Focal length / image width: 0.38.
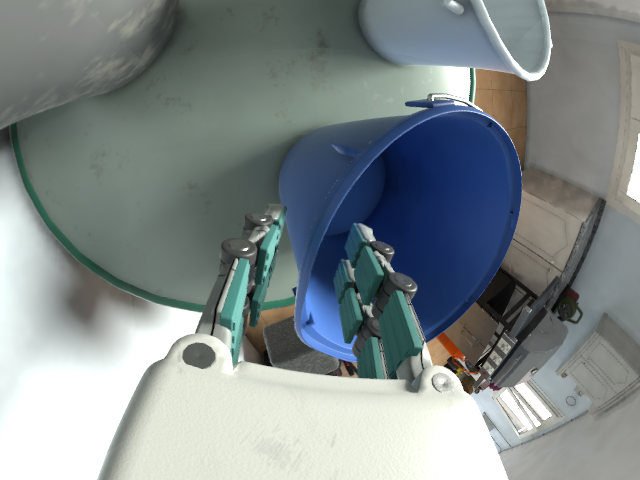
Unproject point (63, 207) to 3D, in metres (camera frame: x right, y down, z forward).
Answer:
(-0.444, -0.056, 0.251)

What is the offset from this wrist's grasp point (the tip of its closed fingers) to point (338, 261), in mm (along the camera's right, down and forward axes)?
(36, 23, 252)

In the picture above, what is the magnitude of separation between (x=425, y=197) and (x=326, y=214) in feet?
0.952

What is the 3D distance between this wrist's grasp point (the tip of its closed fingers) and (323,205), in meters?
0.034

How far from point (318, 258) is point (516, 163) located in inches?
11.93

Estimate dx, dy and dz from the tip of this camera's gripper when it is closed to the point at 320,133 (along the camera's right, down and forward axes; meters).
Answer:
(0.006, -0.148, 0.142)

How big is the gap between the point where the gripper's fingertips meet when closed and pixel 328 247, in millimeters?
281

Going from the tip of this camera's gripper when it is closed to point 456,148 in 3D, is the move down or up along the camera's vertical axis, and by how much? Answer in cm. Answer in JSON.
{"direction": "up", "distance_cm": 12.4}

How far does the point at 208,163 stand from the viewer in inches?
13.05

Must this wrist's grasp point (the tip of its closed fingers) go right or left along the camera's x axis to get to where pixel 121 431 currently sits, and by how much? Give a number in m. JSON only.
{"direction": "left", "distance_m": 0.029}

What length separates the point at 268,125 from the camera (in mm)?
337

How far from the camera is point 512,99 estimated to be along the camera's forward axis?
1.326m

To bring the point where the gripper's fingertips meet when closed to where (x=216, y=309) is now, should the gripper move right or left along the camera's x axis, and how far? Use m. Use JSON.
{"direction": "left", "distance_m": 0.023}

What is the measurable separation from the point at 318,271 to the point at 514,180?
0.283 meters

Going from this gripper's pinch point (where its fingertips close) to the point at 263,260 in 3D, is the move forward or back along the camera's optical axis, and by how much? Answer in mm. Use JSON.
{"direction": "back", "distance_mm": 48}

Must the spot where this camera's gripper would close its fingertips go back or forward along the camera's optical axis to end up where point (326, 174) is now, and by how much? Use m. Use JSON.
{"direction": "forward", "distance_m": 0.031}

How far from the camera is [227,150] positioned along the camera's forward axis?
33.3cm

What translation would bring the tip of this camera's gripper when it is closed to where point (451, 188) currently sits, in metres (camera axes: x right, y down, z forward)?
(0.196, -0.088, 0.166)

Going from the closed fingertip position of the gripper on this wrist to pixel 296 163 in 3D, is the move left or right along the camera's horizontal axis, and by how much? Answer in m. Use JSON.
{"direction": "left", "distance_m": 0.023}

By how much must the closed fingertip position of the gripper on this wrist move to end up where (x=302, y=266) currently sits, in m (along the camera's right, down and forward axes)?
(-0.006, 0.004, 0.008)
